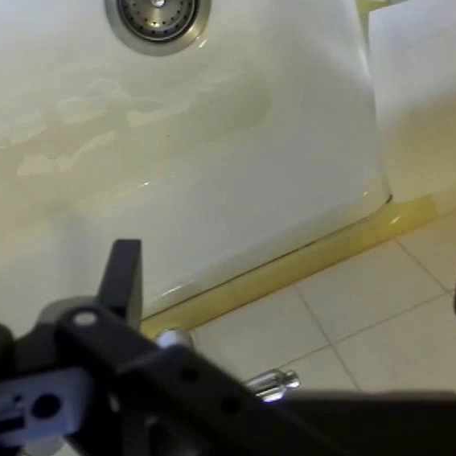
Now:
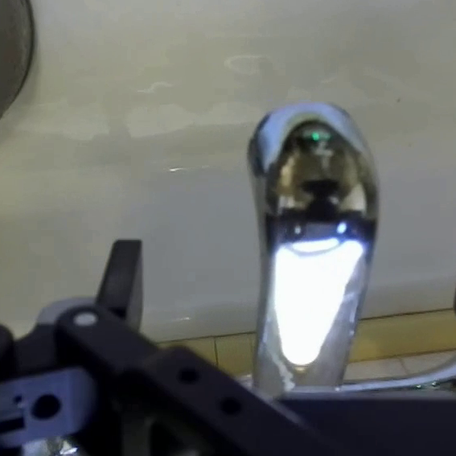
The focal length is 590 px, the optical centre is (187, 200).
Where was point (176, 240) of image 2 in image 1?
[42, 287]
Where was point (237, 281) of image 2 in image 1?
hidden
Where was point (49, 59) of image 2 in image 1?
out of view
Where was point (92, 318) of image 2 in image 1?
on the gripper
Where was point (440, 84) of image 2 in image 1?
[195, 114]
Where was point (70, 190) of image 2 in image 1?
out of view
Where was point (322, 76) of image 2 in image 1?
[107, 137]
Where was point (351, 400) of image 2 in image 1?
on the gripper
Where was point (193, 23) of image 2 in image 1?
out of view
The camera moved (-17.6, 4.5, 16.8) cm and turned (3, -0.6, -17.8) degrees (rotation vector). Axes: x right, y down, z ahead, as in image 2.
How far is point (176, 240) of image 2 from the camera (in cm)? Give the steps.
Match in image 1: (42, 287)
Lens distortion: small
With the camera's turn undone = (42, 287) rotated by (-3, 0.6, 17.8) degrees = (23, 270)
Shift in x = 23 − 176 = -153 px
Pixels from centre = 23 − 187 = -164 px
Depth = (focal length × move right − pixels from centre × move ahead) / shift = (590 × (-17.6) − (-164) × 16.8) / (-153) = (-10384 − (-2755.2)) / (-153) = -7628.8 / (-153) = 49.9 cm
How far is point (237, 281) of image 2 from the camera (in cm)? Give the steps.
Match in image 1: hidden, so can't triangulate
Depth ≈ 43.5 cm
